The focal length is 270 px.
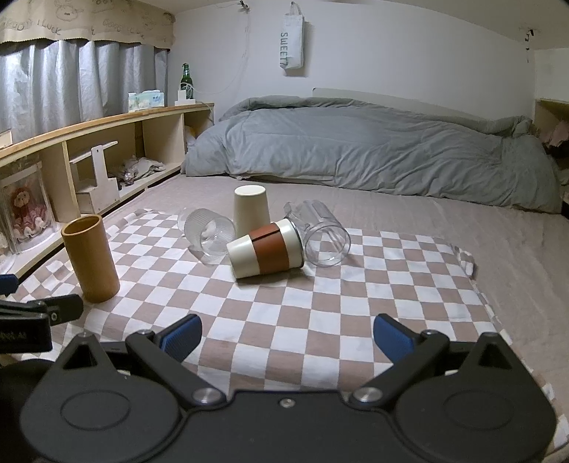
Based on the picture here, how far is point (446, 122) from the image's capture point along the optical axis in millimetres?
1108

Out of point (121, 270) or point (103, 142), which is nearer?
point (121, 270)

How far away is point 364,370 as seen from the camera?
0.26m

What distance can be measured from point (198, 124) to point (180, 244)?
45.65 inches

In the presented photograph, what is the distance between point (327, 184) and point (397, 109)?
590 millimetres

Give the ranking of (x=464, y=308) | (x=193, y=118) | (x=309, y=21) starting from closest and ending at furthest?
1. (x=464, y=308)
2. (x=309, y=21)
3. (x=193, y=118)

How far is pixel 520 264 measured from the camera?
548 millimetres

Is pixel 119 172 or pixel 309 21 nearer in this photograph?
pixel 119 172

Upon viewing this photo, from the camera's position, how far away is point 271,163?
1058mm

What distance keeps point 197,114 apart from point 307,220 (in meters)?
1.25

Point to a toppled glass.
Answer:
(326, 234)

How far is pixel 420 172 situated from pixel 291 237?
864 millimetres

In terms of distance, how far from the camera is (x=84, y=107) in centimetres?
82.7

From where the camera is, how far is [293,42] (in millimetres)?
1106

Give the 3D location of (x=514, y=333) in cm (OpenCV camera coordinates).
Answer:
(42.2, 17.9, 34.5)

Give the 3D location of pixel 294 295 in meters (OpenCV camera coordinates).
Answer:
(0.014, 0.087, 0.370)

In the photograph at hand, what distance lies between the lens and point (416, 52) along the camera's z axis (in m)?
1.08

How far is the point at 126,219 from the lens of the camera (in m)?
0.65
